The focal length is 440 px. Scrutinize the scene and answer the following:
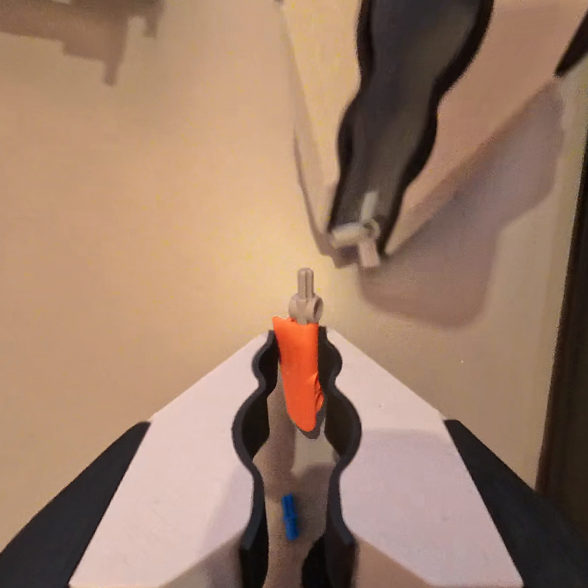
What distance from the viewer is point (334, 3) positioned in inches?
4.58

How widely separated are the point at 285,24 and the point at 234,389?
3.49 inches

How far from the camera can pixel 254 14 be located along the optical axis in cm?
19.4

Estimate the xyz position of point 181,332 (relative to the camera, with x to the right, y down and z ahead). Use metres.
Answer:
(-0.044, 0.018, 0.171)

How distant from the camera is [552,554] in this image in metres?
0.060

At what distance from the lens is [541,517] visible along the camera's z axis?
66 mm

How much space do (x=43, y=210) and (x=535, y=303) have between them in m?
0.192

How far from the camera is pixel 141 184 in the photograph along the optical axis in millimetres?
184

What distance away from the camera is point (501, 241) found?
0.561 ft

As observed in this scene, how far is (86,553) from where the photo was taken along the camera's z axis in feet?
0.200

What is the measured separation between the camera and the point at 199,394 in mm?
100

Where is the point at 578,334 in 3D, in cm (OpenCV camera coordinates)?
(10.0, 1.6, 15.3)

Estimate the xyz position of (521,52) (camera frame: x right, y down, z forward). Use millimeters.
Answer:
(51, -51, 112)

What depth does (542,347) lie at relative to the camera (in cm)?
16.2
